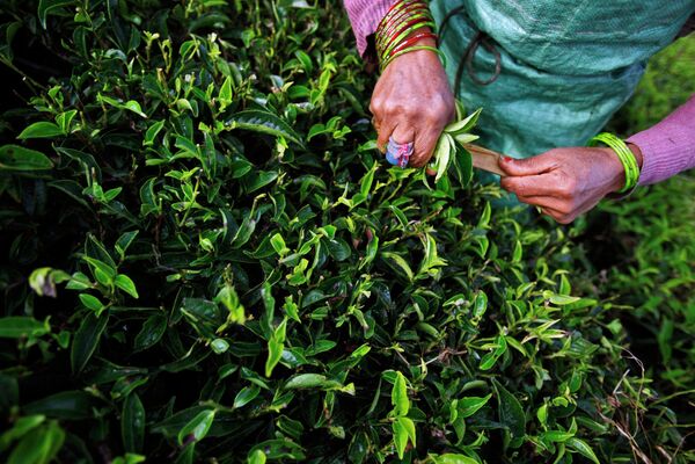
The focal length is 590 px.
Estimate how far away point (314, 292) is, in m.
0.53
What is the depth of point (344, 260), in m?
0.57
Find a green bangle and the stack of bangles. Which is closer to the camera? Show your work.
Green bangle: at (408, 51), depth ≈ 57.6 cm
Stack of bangles: at (623, 159), depth ≈ 63.4 cm
Compare the depths: 57.6 < 63.4
Answer: green bangle
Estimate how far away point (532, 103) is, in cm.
77.1
